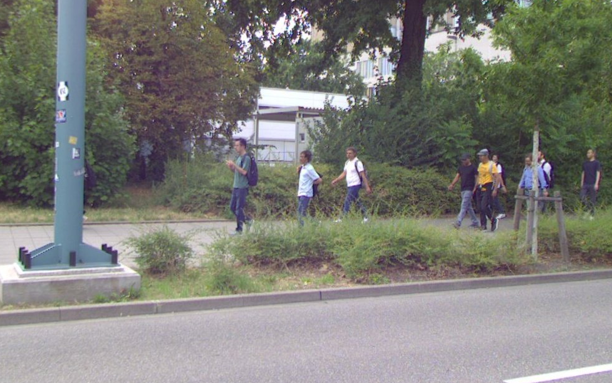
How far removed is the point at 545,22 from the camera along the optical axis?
9336mm

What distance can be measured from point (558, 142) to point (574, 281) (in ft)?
30.8

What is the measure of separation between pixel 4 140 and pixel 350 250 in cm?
954

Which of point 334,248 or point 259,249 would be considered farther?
point 334,248

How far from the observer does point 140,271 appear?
7.02 metres

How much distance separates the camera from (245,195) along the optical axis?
11.7 meters

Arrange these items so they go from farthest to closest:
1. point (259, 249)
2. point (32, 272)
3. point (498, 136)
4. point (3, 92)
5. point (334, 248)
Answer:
point (498, 136)
point (3, 92)
point (334, 248)
point (259, 249)
point (32, 272)

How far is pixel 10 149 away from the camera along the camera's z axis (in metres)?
14.7

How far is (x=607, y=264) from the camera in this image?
400 inches

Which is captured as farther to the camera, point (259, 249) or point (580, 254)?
point (580, 254)

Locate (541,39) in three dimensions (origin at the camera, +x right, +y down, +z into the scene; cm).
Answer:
(342, -216, 947)

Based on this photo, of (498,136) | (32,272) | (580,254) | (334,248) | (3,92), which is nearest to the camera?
(32,272)

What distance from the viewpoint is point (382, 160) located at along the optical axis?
58.0 feet

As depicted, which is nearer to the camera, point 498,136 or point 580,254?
point 580,254

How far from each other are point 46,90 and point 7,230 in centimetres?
491

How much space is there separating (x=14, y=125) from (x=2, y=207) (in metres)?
2.07

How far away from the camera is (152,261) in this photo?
26.3 ft

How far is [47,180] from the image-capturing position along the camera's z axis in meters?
15.0

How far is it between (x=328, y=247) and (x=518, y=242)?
11.6 ft

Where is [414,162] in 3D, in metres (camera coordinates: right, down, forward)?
(2.89, -0.76, 17.12)

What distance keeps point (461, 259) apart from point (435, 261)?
51cm

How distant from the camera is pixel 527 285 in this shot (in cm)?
870

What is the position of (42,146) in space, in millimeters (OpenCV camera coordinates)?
(-6898, -1126, 15644)
